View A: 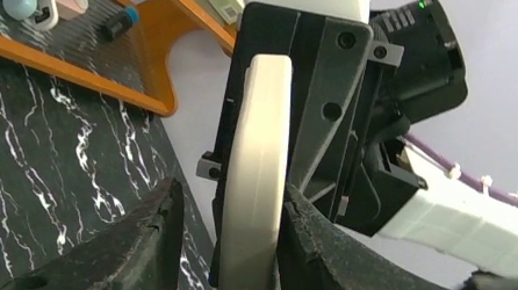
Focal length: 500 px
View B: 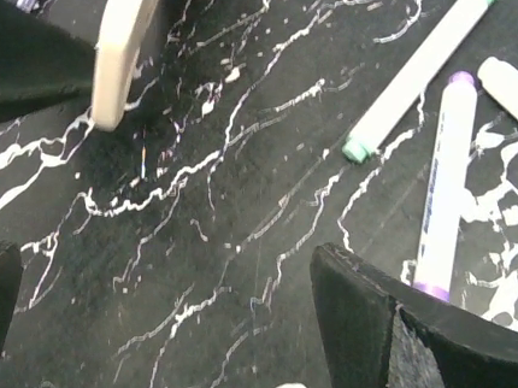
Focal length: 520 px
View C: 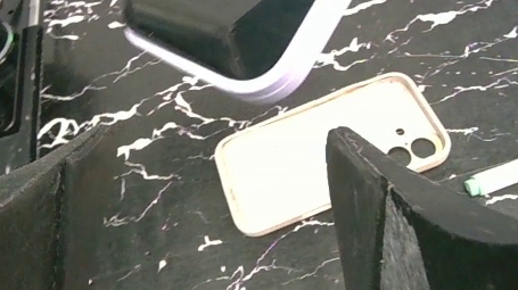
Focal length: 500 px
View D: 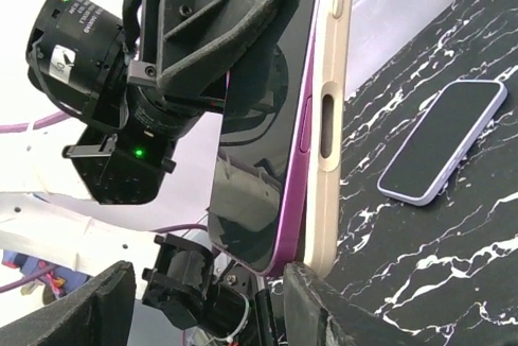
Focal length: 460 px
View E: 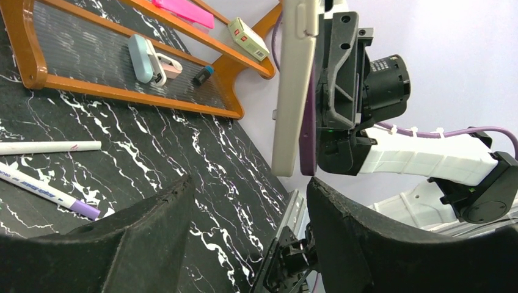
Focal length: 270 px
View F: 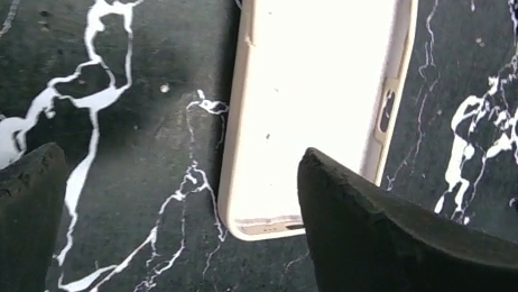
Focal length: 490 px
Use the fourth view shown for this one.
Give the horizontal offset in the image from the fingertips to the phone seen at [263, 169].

Lining my fingers up with the phone seen at [263, 169] takes a sideways move of 2.0 centimeters to the right.

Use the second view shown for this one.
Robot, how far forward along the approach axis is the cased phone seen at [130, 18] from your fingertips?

The fingertips would draw even with the cased phone seen at [130, 18] after a forward move of 10.1 centimeters.

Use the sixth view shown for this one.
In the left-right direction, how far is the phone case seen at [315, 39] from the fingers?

The TCP must translate sideways to align with the phone case seen at [315, 39], by 5.3 centimeters to the right.

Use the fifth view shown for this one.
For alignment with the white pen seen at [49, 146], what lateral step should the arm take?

Measured left/right from the fingertips, the white pen seen at [49, 146] sits 23.8 centimeters to the left.

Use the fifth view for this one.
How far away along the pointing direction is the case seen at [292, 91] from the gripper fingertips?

The gripper's remaining advance to be level with the case seen at [292, 91] is 0.7 centimeters.

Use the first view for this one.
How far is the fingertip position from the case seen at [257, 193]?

Straight-line range from the fingertips to the case seen at [257, 193]: 3.5 centimeters.

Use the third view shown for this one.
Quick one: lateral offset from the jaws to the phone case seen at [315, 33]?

The left/right displacement of the phone case seen at [315, 33] relative to the tool tip is 2.5 centimeters to the right.

